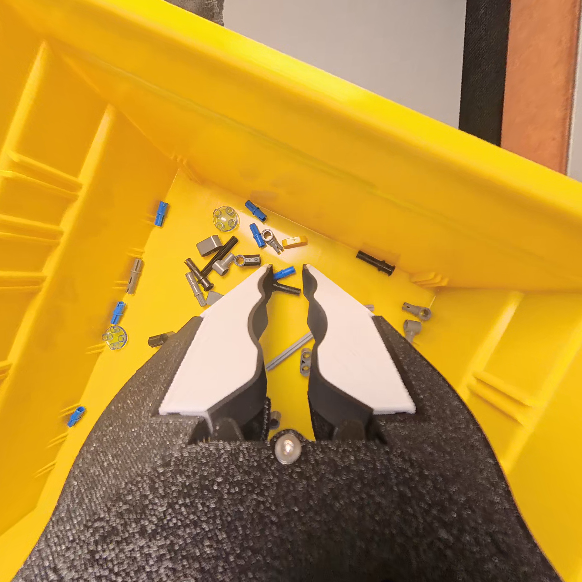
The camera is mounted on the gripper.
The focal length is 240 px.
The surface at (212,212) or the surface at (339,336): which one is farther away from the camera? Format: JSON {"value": "surface at (212,212)"}
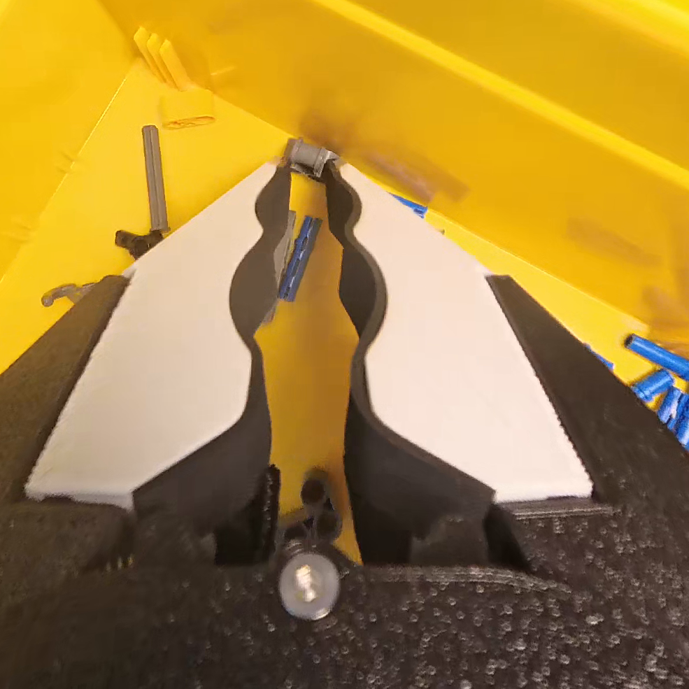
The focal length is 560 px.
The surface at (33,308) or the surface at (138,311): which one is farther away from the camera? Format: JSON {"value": "surface at (33,308)"}
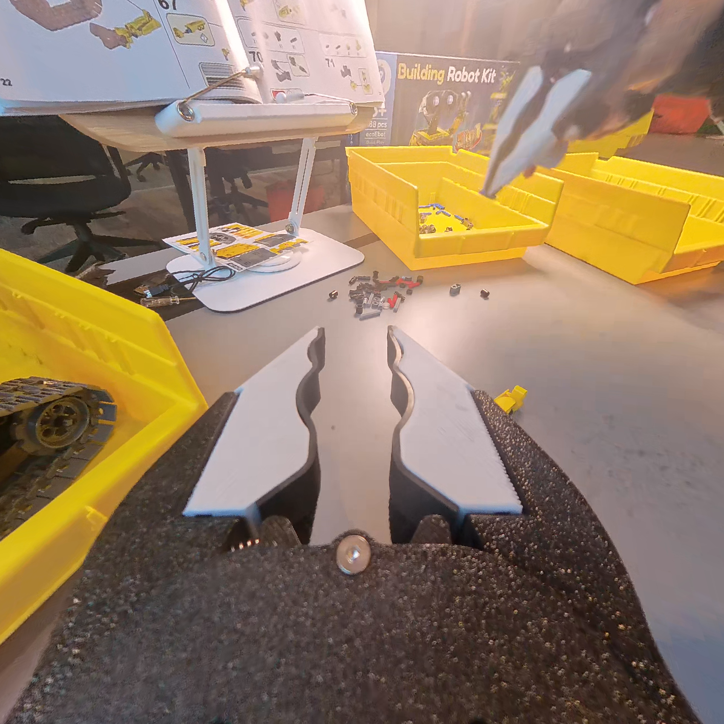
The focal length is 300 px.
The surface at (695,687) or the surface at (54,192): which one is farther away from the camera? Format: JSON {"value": "surface at (54,192)"}
